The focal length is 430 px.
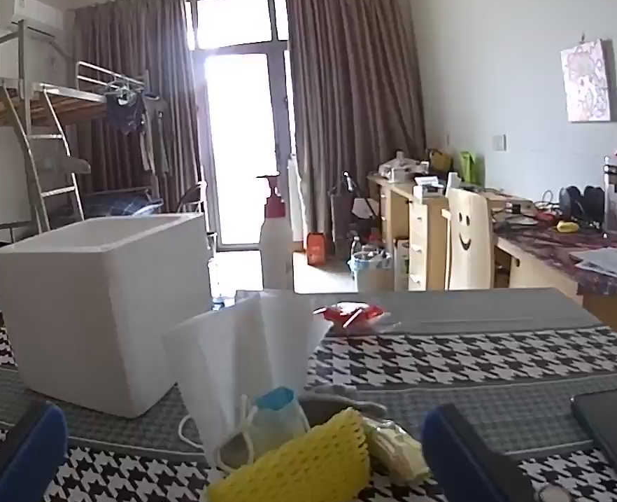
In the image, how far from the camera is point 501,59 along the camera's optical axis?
79.12 inches

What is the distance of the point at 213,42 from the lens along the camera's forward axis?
382.0cm

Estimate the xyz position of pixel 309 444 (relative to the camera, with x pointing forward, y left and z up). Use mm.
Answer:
(231, -3, -112)

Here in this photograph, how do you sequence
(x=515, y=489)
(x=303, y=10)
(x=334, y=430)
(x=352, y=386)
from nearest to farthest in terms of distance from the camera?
(x=515, y=489), (x=334, y=430), (x=352, y=386), (x=303, y=10)

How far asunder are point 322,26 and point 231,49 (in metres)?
0.909

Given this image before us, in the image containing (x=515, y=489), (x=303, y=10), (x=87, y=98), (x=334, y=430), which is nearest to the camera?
(x=515, y=489)

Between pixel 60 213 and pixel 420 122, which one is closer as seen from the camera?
pixel 60 213

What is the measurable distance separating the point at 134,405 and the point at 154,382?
2.8cm

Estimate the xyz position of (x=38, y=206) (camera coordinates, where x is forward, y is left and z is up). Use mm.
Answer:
(1720, 1249, 230)

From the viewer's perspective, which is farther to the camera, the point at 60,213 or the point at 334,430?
the point at 60,213

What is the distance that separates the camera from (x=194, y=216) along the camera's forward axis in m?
0.435

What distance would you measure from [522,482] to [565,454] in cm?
29.4

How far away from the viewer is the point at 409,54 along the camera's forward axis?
3665 mm

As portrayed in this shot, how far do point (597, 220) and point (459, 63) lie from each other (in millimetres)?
1929

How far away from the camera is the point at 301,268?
11.754 feet

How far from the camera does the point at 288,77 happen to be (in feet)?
12.594

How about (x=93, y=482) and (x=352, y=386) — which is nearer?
(x=93, y=482)

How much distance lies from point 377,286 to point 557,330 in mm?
2291

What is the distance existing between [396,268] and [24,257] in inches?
100.90

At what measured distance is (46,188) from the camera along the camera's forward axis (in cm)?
221.6

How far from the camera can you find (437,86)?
126.87 inches

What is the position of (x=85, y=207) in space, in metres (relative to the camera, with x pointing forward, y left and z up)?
(3.394, 1.934, 0.410)

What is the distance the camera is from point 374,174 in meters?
3.537
